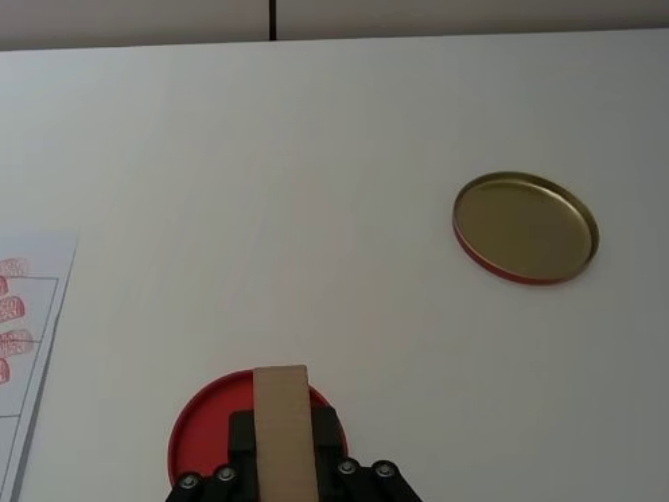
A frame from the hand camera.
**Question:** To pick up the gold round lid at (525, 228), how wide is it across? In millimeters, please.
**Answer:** 82

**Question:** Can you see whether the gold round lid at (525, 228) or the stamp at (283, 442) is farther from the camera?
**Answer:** gold round lid

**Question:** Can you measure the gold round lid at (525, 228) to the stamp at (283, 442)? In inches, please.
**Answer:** 8.5

